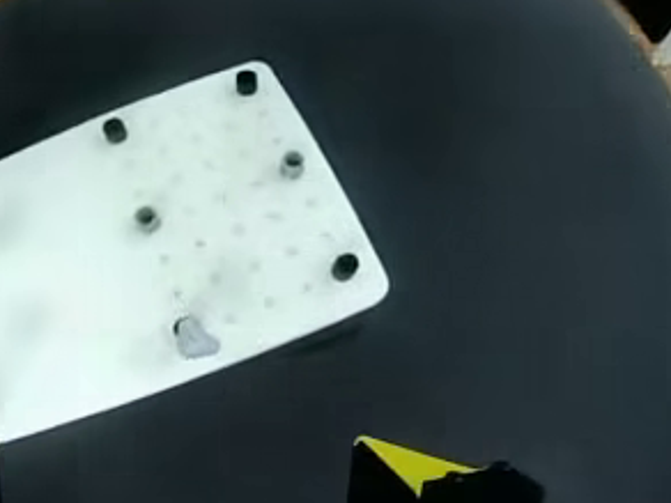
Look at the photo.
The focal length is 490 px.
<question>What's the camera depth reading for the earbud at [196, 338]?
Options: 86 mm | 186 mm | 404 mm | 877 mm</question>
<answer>186 mm</answer>
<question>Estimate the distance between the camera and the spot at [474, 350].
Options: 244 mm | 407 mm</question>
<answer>244 mm</answer>
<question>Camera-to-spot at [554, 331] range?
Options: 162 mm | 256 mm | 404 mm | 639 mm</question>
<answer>256 mm</answer>
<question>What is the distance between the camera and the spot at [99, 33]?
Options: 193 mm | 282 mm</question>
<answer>282 mm</answer>
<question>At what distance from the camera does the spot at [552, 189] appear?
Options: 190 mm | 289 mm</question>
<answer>289 mm</answer>
